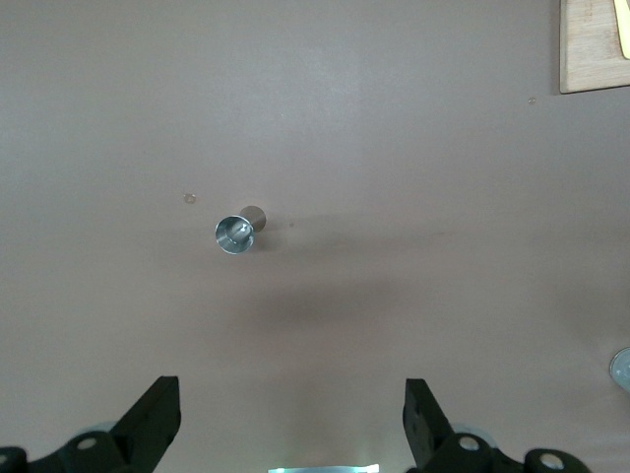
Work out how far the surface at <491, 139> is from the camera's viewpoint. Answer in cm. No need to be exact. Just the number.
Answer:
55
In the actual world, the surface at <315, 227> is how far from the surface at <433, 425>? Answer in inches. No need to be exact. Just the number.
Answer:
19
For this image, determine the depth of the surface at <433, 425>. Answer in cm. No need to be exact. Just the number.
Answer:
12
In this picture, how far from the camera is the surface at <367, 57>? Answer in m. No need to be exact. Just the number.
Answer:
0.52
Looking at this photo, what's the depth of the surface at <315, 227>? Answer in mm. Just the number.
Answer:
578
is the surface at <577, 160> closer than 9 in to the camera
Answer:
No
